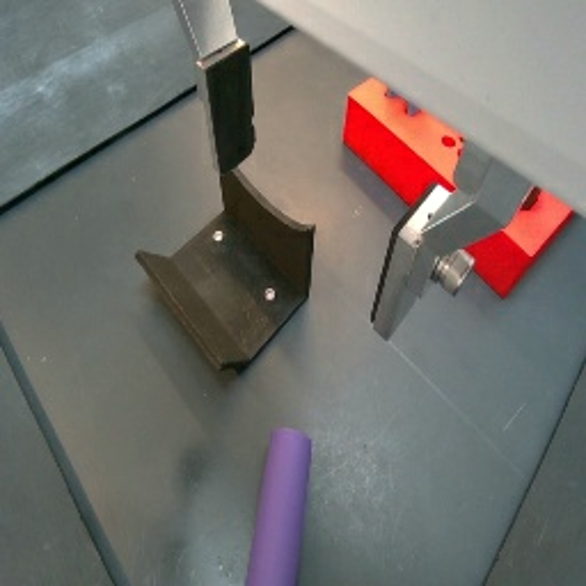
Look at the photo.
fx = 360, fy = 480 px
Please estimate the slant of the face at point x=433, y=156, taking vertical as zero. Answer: 88 deg
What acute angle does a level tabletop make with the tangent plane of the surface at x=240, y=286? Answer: 1 deg
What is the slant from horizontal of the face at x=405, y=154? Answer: 89 deg
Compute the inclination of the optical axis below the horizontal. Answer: 55 deg
